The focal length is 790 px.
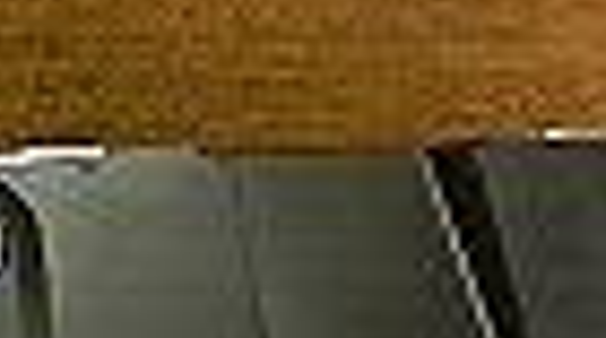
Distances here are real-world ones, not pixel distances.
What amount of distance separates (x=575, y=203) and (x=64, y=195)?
375 millimetres

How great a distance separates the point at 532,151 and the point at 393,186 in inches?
4.18

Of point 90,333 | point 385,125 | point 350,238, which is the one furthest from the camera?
point 385,125

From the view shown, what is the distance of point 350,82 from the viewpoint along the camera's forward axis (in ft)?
2.94

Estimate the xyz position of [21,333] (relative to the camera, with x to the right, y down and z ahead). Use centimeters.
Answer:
(-15.8, 9.2, 42.6)

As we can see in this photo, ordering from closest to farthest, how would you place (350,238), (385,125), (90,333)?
(90,333)
(350,238)
(385,125)

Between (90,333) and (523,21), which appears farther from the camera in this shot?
(523,21)

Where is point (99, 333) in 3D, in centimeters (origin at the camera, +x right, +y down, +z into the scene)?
(-11.8, 9.5, 44.2)

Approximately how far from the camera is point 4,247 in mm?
434

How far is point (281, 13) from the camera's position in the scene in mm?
893

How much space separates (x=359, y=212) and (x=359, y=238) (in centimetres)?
2.2

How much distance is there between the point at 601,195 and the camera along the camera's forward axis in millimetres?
618

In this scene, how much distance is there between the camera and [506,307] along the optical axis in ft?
1.84

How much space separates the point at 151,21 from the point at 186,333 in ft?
1.54

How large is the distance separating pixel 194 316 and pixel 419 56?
554mm

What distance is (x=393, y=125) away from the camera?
88.5 cm

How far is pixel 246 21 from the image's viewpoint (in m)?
0.88

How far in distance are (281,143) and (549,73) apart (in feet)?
1.30

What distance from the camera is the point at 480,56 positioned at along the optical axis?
956mm

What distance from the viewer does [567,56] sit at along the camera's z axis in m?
0.99

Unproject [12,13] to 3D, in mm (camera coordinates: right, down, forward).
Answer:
(-298, -160, 796)

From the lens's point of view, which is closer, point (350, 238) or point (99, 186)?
point (99, 186)
